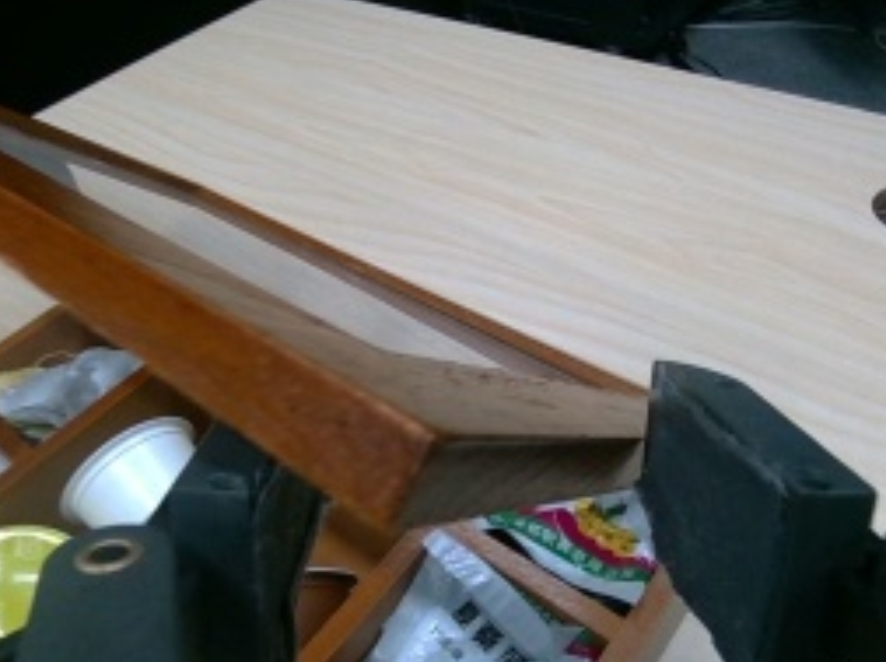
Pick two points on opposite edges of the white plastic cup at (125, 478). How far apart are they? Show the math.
Real size ≈ 4.7 cm
Edge pixels: (81, 523), (183, 422)
Size in the image = sqrt((183 - 81)^2 + (523 - 422)^2) = 144 px
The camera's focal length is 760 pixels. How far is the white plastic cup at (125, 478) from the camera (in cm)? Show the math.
Distance from the camera = focal length * real size / size in the image = 760 * 4.7 / 144 = 24.8 cm
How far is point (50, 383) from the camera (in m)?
0.28
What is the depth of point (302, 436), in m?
0.06
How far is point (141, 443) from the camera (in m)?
0.26
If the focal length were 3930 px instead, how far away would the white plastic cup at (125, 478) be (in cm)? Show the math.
Distance from the camera = focal length * real size / size in the image = 3930 * 4.7 / 144 = 128.3 cm
